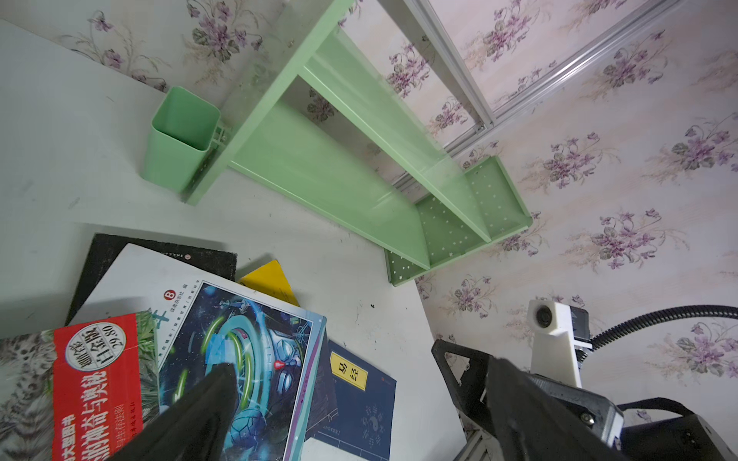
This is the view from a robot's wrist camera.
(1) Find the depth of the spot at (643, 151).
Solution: Approximately 59.0 centimetres
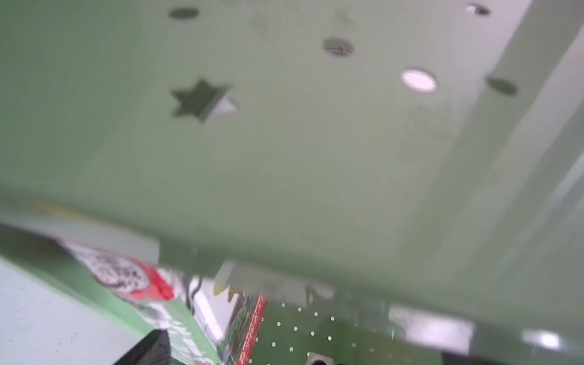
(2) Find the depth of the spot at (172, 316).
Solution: Approximately 10.3 centimetres
